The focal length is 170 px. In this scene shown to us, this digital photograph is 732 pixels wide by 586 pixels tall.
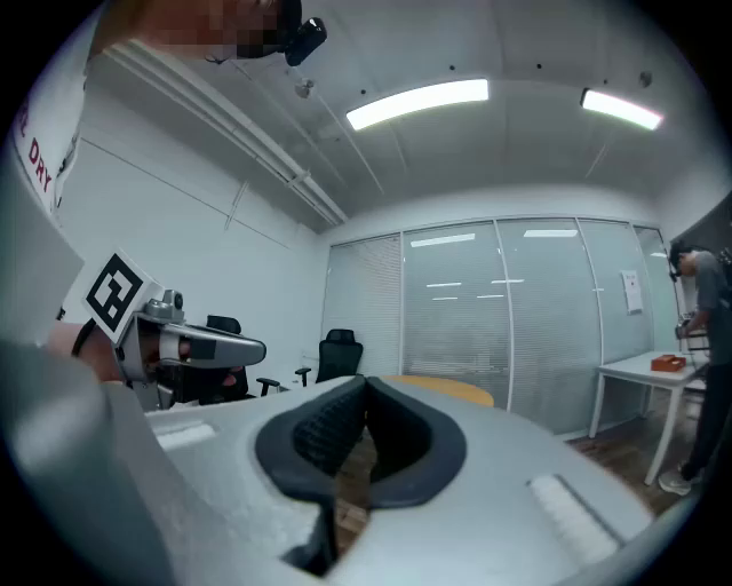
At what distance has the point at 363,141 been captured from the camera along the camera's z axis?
201.4 centimetres

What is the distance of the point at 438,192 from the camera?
2039 mm

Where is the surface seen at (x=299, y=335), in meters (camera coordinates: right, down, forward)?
(-0.948, 0.623, 2.257)

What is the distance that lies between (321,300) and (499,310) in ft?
7.087

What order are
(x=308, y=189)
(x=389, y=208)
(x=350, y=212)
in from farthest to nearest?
(x=350, y=212)
(x=389, y=208)
(x=308, y=189)

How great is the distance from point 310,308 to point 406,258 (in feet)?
4.989

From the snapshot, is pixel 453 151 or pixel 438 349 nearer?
pixel 438 349

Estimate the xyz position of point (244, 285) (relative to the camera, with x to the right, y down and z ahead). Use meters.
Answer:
(-1.331, -0.058, 1.632)

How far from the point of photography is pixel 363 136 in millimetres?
1944

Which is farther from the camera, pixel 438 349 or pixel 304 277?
pixel 304 277

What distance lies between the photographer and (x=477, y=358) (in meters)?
1.456

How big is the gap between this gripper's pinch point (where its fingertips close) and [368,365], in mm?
1985

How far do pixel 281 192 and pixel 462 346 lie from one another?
9.673 ft

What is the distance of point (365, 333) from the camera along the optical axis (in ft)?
6.649

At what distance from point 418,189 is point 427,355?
2.165m

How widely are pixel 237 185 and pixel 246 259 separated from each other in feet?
2.879

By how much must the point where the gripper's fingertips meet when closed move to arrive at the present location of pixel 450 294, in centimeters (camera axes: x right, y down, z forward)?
(87.6, -1.3, 161.1)

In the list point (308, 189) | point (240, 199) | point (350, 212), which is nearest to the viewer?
point (240, 199)

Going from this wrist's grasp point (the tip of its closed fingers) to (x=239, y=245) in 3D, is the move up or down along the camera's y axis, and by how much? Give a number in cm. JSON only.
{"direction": "up", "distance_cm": 54.7}

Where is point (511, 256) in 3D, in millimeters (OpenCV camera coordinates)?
(1528, -360, 1500)

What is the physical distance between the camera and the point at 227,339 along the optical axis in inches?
5.68

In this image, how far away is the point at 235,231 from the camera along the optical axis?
5.057 ft

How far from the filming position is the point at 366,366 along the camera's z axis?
6.304 ft

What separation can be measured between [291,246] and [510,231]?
275.5cm

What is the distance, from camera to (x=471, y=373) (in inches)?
56.79

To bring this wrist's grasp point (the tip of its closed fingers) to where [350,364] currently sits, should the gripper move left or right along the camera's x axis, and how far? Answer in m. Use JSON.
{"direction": "left", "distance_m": 0.186}

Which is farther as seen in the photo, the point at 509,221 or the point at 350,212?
the point at 350,212
